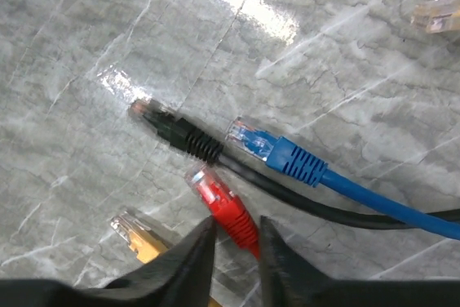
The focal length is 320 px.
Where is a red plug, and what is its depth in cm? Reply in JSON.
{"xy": [227, 208], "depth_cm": 14.2}
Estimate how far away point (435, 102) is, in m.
0.128
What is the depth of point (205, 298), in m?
0.120
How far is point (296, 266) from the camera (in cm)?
9.0
